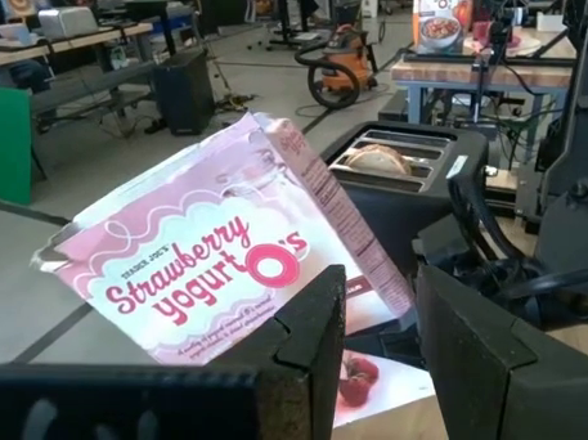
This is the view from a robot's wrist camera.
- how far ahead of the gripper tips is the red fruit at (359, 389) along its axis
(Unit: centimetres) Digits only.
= 17.5
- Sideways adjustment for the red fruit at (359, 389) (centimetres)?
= left: 0.2
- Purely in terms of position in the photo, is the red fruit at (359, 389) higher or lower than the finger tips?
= lower
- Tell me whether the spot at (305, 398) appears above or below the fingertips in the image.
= below
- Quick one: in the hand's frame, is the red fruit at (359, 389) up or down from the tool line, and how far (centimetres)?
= down: 19.8
